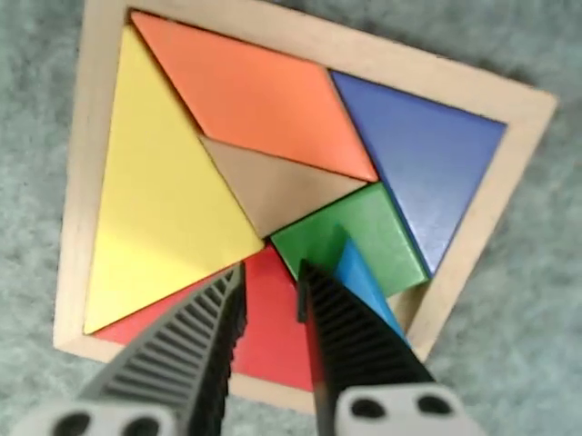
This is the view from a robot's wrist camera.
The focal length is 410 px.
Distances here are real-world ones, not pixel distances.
The distance separating the spot at pixel 538,199 and the spot at pixel 524,305 is roughly 3.7 centimetres.
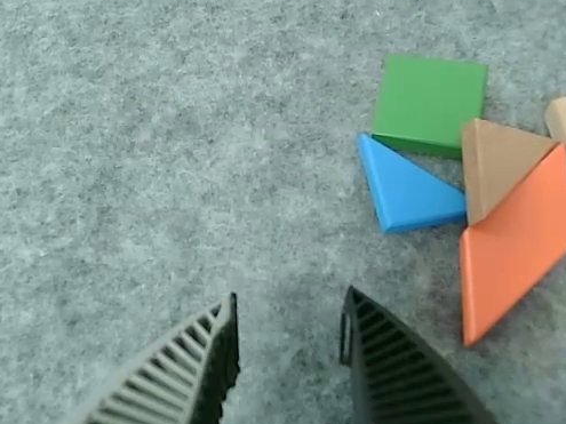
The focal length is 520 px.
The distance separating the spot at pixel 480,262 and the spot at pixel 415,288 is roughly 2.0 centimetres.
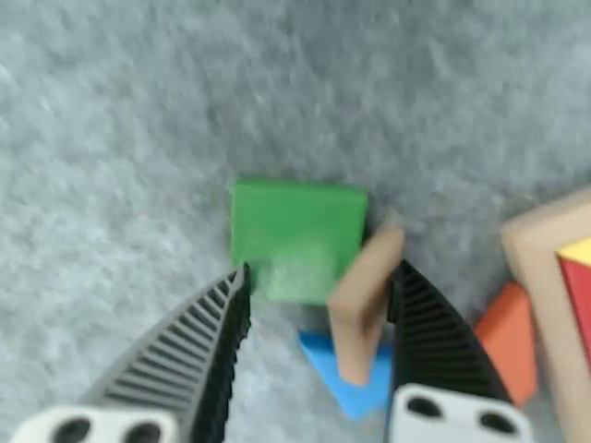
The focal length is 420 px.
The distance separating the spot at pixel 197,327 and the spot at pixel 336,95 is roughly 6.8 centimetres.
